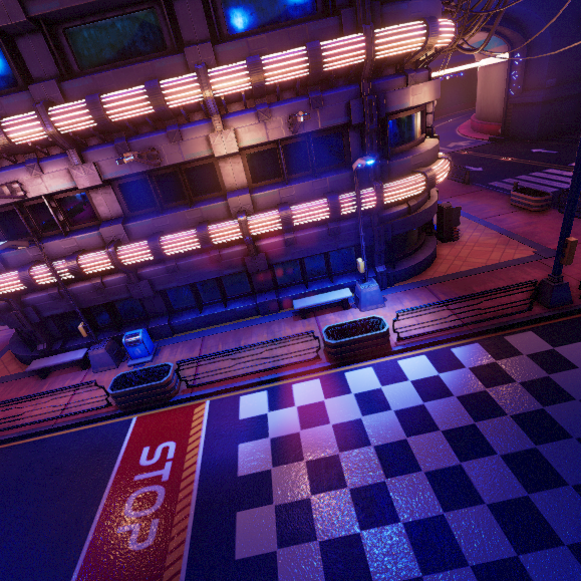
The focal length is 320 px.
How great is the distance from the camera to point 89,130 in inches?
407

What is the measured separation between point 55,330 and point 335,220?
13463 millimetres

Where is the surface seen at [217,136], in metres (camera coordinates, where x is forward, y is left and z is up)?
(11.00, 2.55, 5.34)

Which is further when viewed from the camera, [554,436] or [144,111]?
[144,111]

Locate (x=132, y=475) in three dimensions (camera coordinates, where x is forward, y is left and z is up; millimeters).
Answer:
(9149, 4506, -5260)

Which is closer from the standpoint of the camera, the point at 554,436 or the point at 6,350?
the point at 554,436

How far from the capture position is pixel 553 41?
2996 cm

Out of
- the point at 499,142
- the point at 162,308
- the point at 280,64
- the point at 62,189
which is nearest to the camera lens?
the point at 280,64

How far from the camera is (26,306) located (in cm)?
1325

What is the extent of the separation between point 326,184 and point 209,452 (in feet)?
32.8

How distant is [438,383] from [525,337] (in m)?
3.64

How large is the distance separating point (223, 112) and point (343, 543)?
41.4 ft

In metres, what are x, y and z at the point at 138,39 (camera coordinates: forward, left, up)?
(10.15, 4.91, 8.13)

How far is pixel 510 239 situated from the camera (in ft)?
53.6

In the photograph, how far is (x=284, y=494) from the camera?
794 centimetres

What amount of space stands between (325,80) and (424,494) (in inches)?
486

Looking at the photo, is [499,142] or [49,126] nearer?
[49,126]

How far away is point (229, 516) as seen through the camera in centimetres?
773

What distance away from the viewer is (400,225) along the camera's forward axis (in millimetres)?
13566

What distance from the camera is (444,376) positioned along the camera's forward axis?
10.1 meters

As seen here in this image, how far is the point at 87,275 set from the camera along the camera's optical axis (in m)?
12.2

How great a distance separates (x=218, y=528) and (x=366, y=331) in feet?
22.8

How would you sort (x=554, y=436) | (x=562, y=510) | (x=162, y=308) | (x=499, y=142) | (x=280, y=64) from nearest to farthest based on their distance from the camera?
(x=562, y=510), (x=554, y=436), (x=280, y=64), (x=162, y=308), (x=499, y=142)
